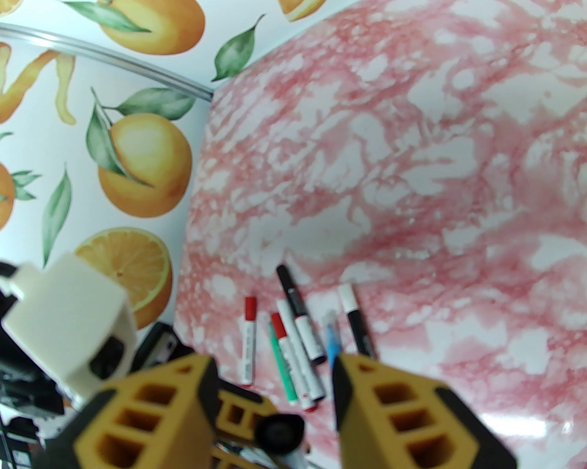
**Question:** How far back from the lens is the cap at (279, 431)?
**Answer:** ~73 millimeters

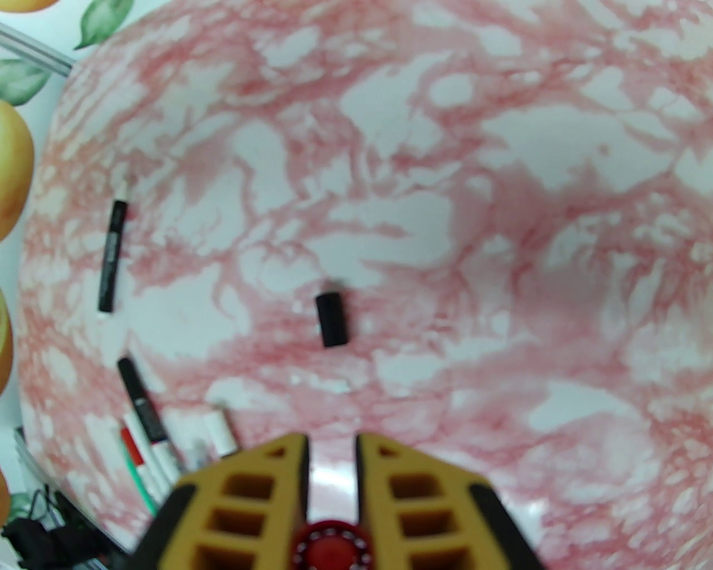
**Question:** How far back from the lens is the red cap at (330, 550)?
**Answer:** ~61 millimeters

